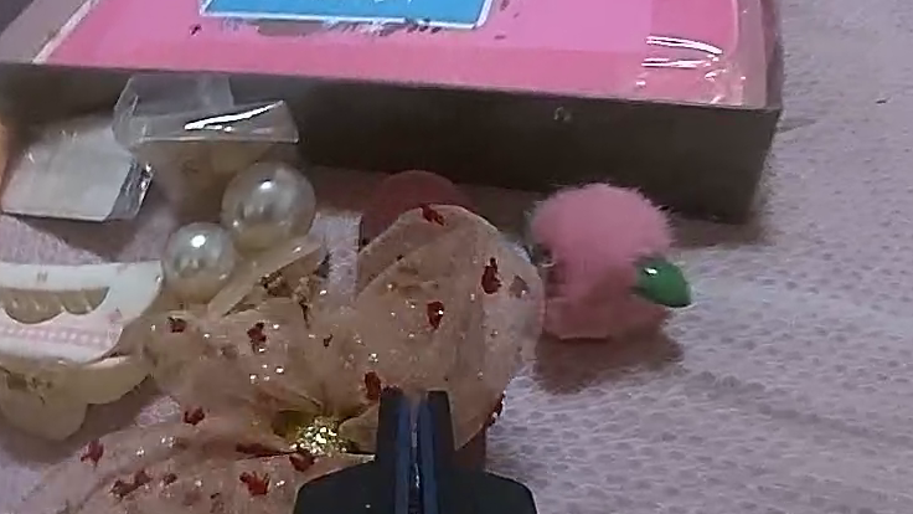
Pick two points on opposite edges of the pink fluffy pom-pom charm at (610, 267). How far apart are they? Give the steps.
Real size ~ 3.6 cm
Endpoints: (597, 184), (621, 337)
Size in the image = sqrt((621 - 597)**2 + (337 - 184)**2) = 155 px
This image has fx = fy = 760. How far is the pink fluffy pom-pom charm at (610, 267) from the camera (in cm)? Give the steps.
Distance = focal length * real size / size in the image = 760 * 3.6 / 155 = 17.7 cm
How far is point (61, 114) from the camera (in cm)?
25.3
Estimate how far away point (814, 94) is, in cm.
22.6
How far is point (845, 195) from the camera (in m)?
0.196
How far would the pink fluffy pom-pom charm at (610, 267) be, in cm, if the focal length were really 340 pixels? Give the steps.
Distance = focal length * real size / size in the image = 340 * 3.6 / 155 = 7.9 cm
